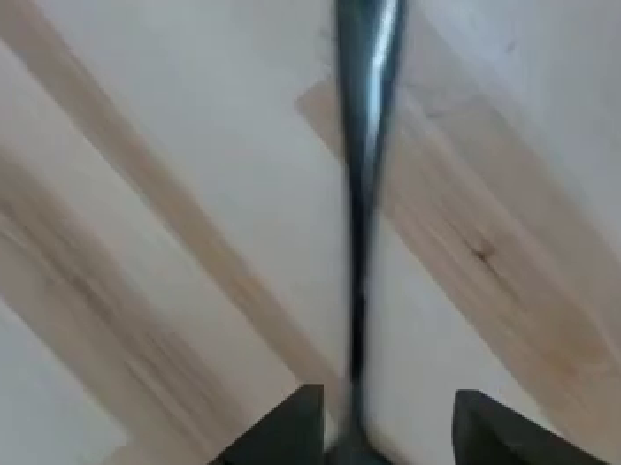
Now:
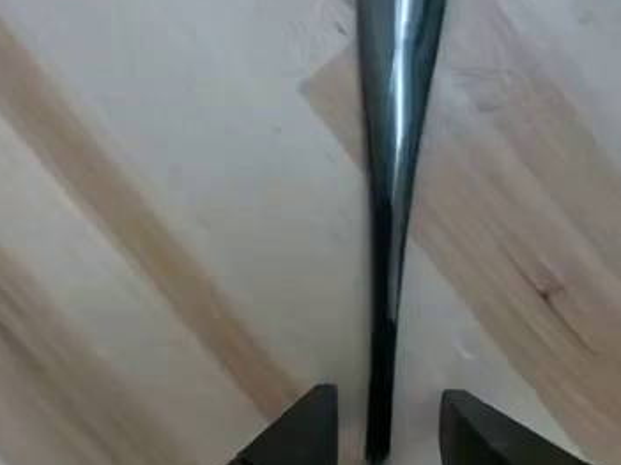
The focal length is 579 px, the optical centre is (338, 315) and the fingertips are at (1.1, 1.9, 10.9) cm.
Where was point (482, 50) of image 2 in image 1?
[430, 71]
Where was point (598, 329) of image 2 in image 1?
[524, 282]
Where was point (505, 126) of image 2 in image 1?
[449, 127]
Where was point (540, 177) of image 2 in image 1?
[476, 166]
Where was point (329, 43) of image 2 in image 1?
[316, 71]
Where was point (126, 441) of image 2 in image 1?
[173, 368]
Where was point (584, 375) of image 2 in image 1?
[513, 316]
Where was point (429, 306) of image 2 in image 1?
[393, 264]
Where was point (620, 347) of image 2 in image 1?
[541, 295]
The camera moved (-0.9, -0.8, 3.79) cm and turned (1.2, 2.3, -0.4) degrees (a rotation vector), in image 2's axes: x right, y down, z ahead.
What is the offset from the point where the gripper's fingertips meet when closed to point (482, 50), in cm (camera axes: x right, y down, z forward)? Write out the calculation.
In image 1: (430, 71)
Lens distortion: small
Without the rotation = (430, 71) rotated by (-1.2, -2.3, 0.4) degrees = (407, 87)
Shift in x = 407 - 482 = -75 px
Pixels from centre = 407 - 338 = 69 px
Depth = (focal length × move right - pixels from centre × move ahead) / shift = (579 × (-0.9) - 69 × 3.79) / (-75) = (-521.1 - 261.51) / (-75) = -782.61 / (-75) = 10.4 cm
Right of the camera = (x - centre x) × depth / focal length = (482 - 338) × 10.4 / 579 = 2.6 cm
Down from the camera = (y - centre y) × depth / focal length = (50 - 315) × 10.4 / 579 = -4.8 cm
From the fingertips = (right, down, depth) - fingertips = (2.6, -4.8, 10.4) - (1.1, 1.9, 10.9) = (1.5, -6.7, -0.5) cm
Would closing now pinch that exact spot? no
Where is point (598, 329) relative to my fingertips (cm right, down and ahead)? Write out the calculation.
In image 1: (524, 282)
Lens distortion: small
Without the rotation = (524, 282) rotated by (-1.2, -2.3, 0.4) degrees = (499, 296)
Shift in x = 499 - 598 = -99 px
Pixels from centre = 499 - 338 = 161 px
Depth = (focal length × move right - pixels from centre × move ahead) / shift = (579 × (-0.9) - 161 × 3.79) / (-99) = (-521.1 - 610.19) / (-99) = -1131.29 / (-99) = 11.4 cm
Right of the camera = (x - centre x) × depth / focal length = (598 - 338) × 11.4 / 579 = 5.1 cm
Down from the camera = (y - centre y) × depth / focal length = (329 - 315) × 11.4 / 579 = 0.3 cm
From the fingertips = (right, down, depth) - fingertips = (5.1, 0.3, 11.4) - (1.1, 1.9, 10.9) = (4.0, -1.6, 0.5) cm
Would closing now pinch that exact spot? maybe
